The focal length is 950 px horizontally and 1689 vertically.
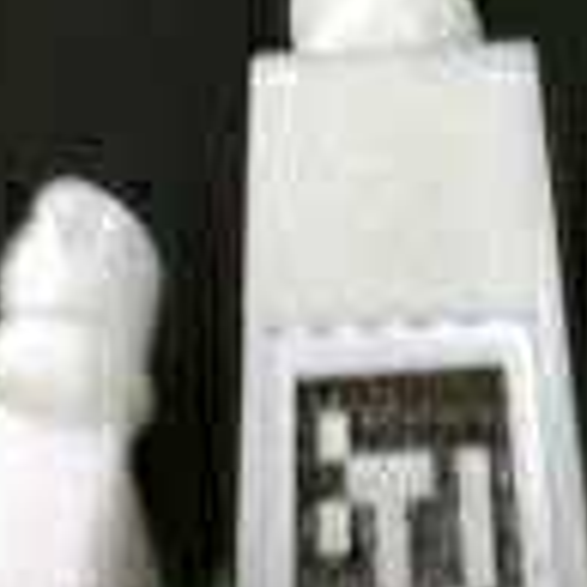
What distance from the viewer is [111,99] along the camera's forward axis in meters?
0.184

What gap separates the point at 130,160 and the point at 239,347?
32 millimetres

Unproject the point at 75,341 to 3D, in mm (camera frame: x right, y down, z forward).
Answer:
(-30, 4, 137)

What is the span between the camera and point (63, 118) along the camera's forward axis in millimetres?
184

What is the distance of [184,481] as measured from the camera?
156mm

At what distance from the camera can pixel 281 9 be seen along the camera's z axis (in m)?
0.187

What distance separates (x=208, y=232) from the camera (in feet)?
0.563

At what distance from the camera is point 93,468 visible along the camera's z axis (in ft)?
0.406

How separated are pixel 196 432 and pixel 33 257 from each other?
0.032m

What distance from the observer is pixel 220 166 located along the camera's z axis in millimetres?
176

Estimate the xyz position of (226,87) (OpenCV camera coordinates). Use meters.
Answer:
(-0.013, -0.022, 0.182)

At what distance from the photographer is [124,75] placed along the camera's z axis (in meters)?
0.185

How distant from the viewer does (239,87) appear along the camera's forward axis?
0.182 meters

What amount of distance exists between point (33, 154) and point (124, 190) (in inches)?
0.73

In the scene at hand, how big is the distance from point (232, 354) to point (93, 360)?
3.1 cm

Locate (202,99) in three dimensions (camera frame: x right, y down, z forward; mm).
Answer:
(-17, -21, 182)
